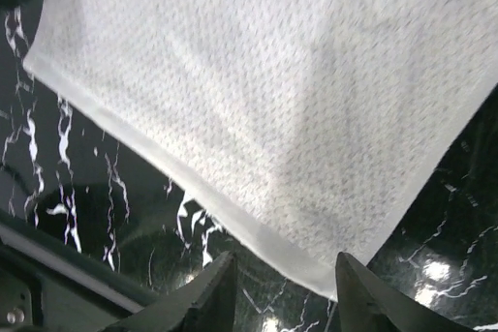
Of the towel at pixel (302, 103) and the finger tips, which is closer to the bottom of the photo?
the finger tips
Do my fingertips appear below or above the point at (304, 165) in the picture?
below
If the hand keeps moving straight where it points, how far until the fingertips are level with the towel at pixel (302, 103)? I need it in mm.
71 mm
